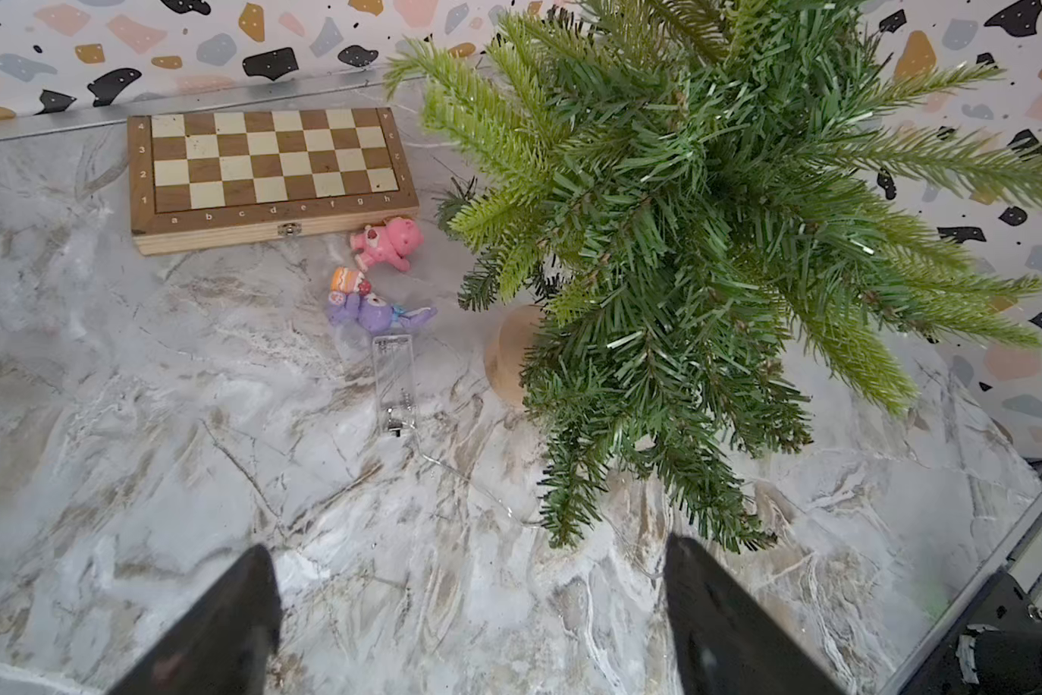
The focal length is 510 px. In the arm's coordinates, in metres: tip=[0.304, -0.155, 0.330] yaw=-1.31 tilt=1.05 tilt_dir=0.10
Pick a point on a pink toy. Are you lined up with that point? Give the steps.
Pink toy: pixel (386, 242)
Where the gripper would land if lowered straight down: (359, 607)
Offset right in the image ≈ -0.008 m, ignoring height (the point only appears right of the landing spot because of the viewpoint)
Offset up in the image ≈ 0.267 m
Image right, in the arm's axes = (cos(yaw), sin(yaw)) = (cos(-1.31), sin(-1.31)) = (0.258, -0.966)
Image up, in the arm's axes = (-sin(yaw), cos(yaw)) = (0.966, 0.258)
Move = offset right × image right + offset up × image up = -0.008 × (0.258, -0.966) + 0.267 × (0.966, 0.258) = (0.256, 0.077) m
Target = tip + move = (0.304, -0.155) + (0.256, 0.077) = (0.560, -0.078) m
Length of the move = √(0.256² + 0.077²) = 0.267 m
Lined up (within 0.02 m)? 0.267 ≥ 0.02, so no
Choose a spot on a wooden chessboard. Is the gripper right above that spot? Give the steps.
Wooden chessboard: pixel (234, 175)
Where the gripper would land if lowered straight down: (359, 607)
Offset right in the image ≈ -0.147 m
Offset up in the image ≈ 0.304 m
Image right, in the arm's axes = (cos(yaw), sin(yaw)) = (cos(-1.31), sin(-1.31)) = (0.258, -0.966)
Image up, in the arm's axes = (-sin(yaw), cos(yaw)) = (0.966, 0.258)
Move = offset right × image right + offset up × image up = -0.147 × (0.258, -0.966) + 0.304 × (0.966, 0.258) = (0.256, 0.220) m
Target = tip + move = (0.304, -0.155) + (0.256, 0.220) = (0.560, 0.065) m
Length of the move = √(0.256² + 0.220²) = 0.338 m
Lined up (within 0.02 m)? 0.338 ≥ 0.02, so no
